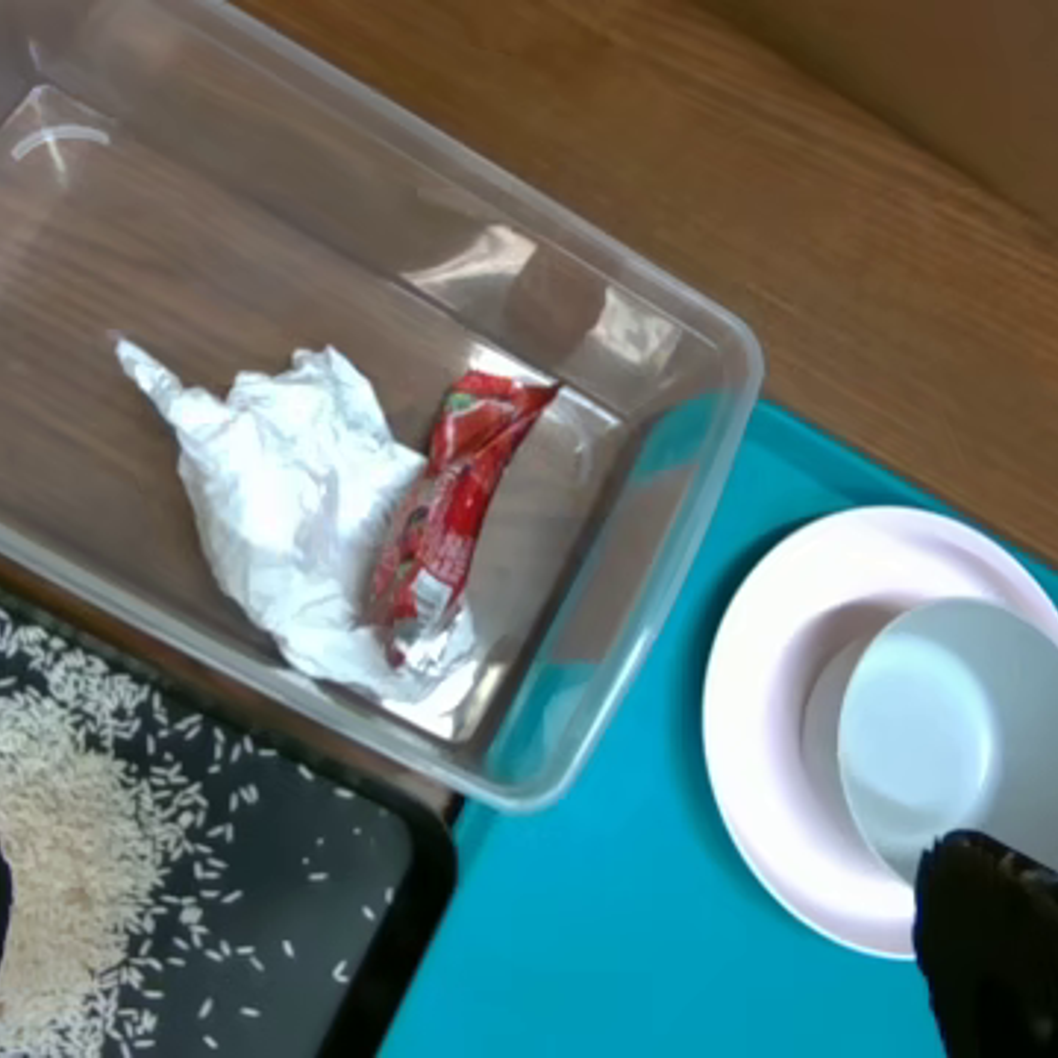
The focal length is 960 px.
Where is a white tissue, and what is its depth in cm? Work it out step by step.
Pixel: (298, 471)
Edge pixels: (210, 566), (419, 474)
Apparent span = sqrt((419 - 210)^2 + (566 - 474)^2) = 228 px
Physical span: about 8.6 cm
Depth = focal length * physical span / apparent span = 960 * 8.6 / 228 = 36.2 cm
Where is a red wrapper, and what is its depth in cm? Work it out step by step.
Pixel: (495, 407)
Edge pixels: (405, 493), (480, 527)
Apparent span = sqrt((480 - 405)^2 + (527 - 493)^2) = 82 px
Physical span: about 3.2 cm
Depth = focal length * physical span / apparent span = 960 * 3.2 / 82 = 37.5 cm
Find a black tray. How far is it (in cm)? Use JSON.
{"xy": [336, 821], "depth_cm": 36.8}
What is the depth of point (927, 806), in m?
0.417
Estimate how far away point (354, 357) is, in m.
0.399
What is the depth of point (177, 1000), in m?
0.347
